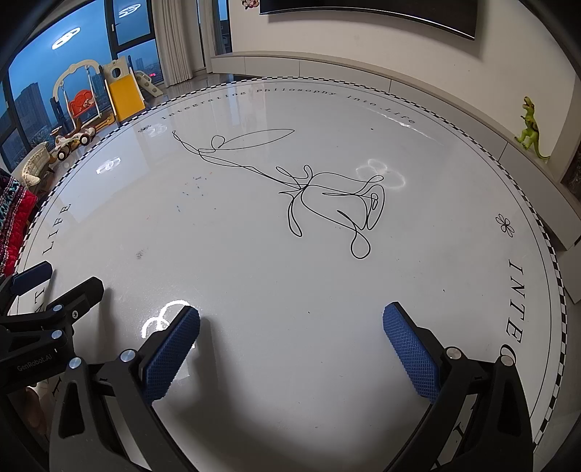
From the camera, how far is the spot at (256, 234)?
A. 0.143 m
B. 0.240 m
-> A. 0.143 m
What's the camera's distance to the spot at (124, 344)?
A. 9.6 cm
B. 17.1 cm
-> A. 9.6 cm
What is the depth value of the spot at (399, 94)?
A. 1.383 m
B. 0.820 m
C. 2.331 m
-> B. 0.820 m
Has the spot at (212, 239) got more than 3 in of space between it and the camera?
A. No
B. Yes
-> B. Yes
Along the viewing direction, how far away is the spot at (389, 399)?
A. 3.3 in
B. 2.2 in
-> A. 3.3 in
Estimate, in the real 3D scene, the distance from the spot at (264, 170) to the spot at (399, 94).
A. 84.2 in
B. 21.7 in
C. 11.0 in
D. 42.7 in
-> D. 42.7 in
